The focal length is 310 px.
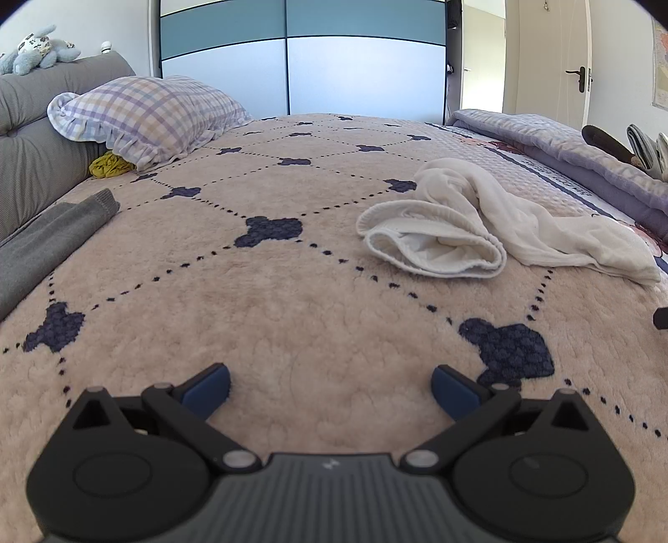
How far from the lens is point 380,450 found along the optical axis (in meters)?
0.116

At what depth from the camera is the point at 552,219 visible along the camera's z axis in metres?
0.250

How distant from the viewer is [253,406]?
0.440 ft

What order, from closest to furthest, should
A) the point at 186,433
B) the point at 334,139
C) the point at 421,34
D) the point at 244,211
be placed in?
the point at 186,433 < the point at 244,211 < the point at 334,139 < the point at 421,34

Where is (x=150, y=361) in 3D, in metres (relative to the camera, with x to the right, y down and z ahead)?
(-0.102, 0.038, 0.153)

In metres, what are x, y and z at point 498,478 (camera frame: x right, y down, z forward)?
(0.034, 0.037, 0.048)

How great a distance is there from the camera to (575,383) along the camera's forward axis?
0.442 feet

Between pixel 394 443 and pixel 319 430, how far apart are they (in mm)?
32

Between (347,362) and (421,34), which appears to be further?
(421,34)

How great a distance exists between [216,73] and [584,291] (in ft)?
6.208

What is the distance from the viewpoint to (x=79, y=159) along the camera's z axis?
0.552 m

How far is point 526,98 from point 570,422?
2768 millimetres

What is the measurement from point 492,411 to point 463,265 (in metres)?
0.149

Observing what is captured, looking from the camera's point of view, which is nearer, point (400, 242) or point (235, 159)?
point (400, 242)

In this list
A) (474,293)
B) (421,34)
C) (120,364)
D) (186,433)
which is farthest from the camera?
(421,34)

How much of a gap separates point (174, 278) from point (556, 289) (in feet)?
1.006

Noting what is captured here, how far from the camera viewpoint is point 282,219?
29.8 centimetres

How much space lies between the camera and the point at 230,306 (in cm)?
19.1

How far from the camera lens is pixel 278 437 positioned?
12.1 centimetres

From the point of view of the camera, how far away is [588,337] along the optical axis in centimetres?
16.3

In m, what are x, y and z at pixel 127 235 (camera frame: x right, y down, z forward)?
(-0.229, -0.066, 0.293)

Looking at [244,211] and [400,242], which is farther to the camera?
[244,211]

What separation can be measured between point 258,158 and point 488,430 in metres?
0.603
